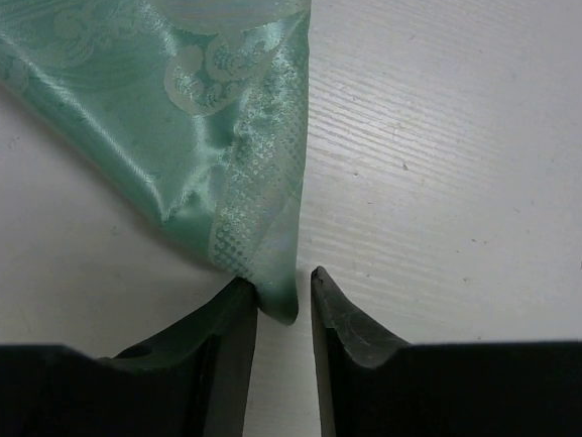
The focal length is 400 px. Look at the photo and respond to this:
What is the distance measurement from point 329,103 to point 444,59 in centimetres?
5.2

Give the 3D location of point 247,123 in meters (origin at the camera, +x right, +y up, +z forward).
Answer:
(-0.015, 0.032, 0.135)

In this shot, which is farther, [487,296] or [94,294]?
[487,296]

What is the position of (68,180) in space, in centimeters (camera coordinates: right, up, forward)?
(-7.9, 1.4, 14.2)

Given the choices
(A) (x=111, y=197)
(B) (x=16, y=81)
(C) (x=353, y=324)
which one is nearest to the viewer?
(C) (x=353, y=324)

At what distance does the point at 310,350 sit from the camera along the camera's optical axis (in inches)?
6.40

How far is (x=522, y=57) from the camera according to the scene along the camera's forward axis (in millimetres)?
168

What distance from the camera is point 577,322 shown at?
0.606 feet

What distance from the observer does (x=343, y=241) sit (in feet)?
0.53

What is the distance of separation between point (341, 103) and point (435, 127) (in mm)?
41

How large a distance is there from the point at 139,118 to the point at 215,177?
0.03 metres

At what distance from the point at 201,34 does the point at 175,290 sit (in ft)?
0.30

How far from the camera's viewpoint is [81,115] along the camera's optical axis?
0.13 meters

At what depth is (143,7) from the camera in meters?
0.13

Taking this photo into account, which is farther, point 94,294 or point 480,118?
point 480,118

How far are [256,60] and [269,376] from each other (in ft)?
0.40

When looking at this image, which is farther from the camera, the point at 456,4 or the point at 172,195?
the point at 456,4

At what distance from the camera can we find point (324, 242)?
0.525 ft

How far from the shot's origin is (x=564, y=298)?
18.2 cm

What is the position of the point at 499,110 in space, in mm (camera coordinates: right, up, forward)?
(89, 46, 169)

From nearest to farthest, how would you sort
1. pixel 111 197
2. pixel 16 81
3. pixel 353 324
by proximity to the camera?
pixel 353 324 → pixel 16 81 → pixel 111 197

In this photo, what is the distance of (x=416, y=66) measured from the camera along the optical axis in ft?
0.53

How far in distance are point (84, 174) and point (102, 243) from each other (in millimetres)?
26
